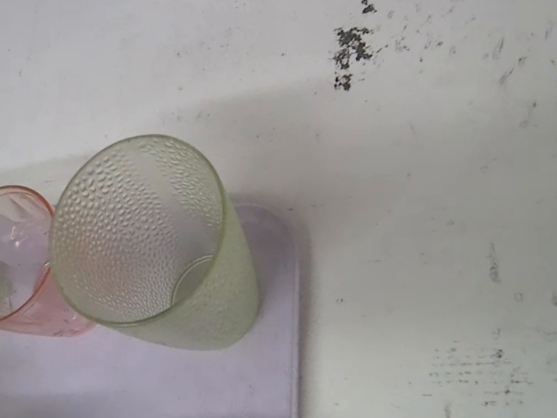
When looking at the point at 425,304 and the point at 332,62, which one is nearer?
the point at 425,304

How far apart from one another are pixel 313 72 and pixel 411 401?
0.683ft

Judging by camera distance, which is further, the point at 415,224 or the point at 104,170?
the point at 415,224

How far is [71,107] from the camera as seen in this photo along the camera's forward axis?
0.390m

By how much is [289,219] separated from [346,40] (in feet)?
0.411

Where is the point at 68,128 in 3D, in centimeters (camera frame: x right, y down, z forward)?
(-16.1, -5.6, 38.2)

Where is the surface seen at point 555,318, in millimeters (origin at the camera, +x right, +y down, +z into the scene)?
(140, 54, 273)

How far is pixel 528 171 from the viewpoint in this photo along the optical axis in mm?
307

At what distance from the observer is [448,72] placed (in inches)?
13.42

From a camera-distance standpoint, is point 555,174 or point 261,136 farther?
point 261,136

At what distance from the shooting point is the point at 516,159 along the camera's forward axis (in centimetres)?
31.1

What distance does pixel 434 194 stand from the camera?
31.1cm

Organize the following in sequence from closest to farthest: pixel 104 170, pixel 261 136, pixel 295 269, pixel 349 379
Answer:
pixel 104 170, pixel 349 379, pixel 295 269, pixel 261 136

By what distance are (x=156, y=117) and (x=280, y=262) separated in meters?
0.143

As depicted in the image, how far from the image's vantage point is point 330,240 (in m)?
0.310

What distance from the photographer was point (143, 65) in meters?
0.392

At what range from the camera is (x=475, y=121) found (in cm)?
32.5

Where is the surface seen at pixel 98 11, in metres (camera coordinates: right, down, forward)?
(-0.149, -0.149, 0.423)

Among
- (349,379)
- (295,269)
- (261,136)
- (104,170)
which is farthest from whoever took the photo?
(261,136)

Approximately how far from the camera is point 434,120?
330mm

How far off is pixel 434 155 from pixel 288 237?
0.097 meters

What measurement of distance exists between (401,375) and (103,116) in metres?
0.270

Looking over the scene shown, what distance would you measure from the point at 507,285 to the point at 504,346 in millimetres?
31
